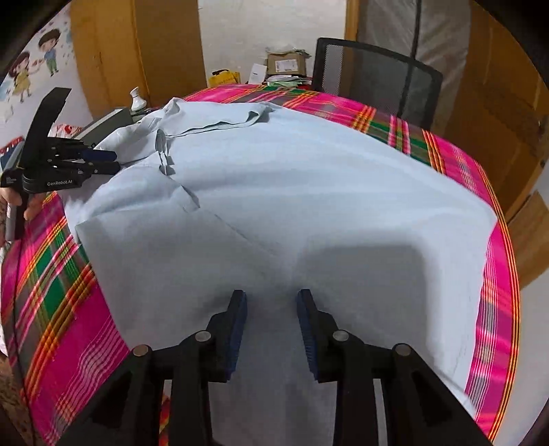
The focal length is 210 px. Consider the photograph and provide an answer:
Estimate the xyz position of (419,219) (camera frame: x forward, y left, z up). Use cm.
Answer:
(16.2, -13.7, 2.0)

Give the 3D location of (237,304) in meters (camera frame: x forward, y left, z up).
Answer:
(0.103, 0.018, -0.032)

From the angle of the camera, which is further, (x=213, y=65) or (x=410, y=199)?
(x=213, y=65)

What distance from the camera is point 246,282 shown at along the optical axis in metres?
0.131

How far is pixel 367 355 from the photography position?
0.063 meters

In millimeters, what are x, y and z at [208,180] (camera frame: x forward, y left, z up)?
(192, 62, 58)

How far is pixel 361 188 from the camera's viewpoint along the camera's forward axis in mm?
185

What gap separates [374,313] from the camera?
0.119 metres

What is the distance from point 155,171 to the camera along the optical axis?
0.181 metres

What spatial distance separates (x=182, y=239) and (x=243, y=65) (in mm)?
1443

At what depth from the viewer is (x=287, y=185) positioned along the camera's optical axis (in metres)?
0.186

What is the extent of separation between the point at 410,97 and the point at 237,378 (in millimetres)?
1705

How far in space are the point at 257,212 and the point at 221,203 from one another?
0.033 metres

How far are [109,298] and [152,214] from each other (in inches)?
3.15

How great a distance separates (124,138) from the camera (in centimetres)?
24.5

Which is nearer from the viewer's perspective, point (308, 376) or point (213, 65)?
point (308, 376)

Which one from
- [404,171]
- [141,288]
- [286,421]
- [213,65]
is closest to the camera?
[286,421]

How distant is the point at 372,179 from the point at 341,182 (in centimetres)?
3.8

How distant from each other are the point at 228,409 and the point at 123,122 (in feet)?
2.879

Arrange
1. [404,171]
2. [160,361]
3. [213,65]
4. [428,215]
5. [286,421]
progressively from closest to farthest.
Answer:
[160,361]
[286,421]
[428,215]
[404,171]
[213,65]

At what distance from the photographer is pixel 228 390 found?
0.095 metres

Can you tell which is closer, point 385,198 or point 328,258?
point 328,258

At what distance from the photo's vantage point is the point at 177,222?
15.5cm
